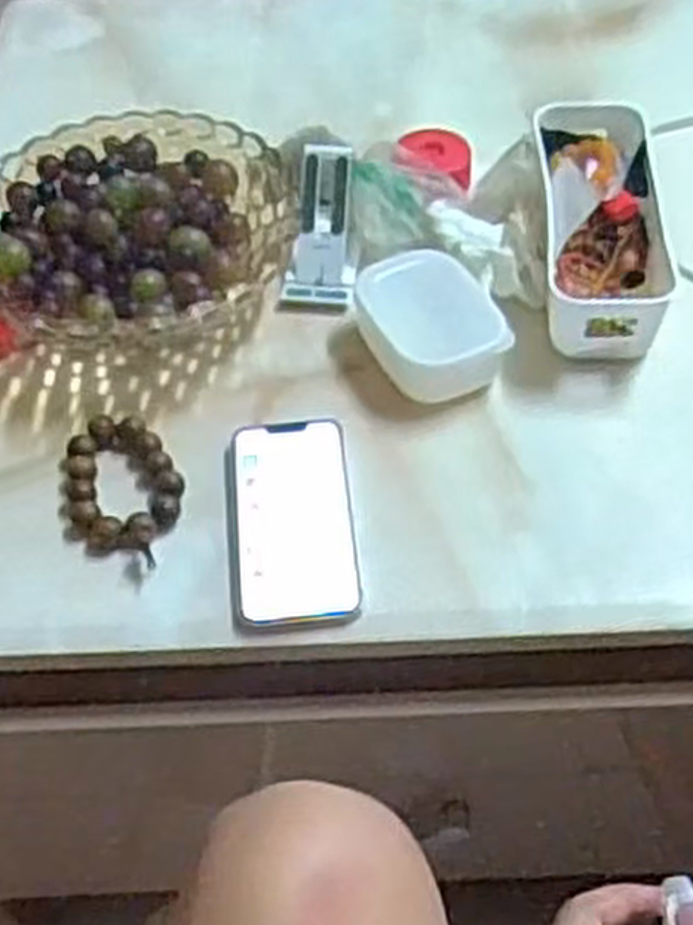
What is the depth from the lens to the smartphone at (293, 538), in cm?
68.8
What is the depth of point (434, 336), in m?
0.728
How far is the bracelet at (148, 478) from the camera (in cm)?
70.9
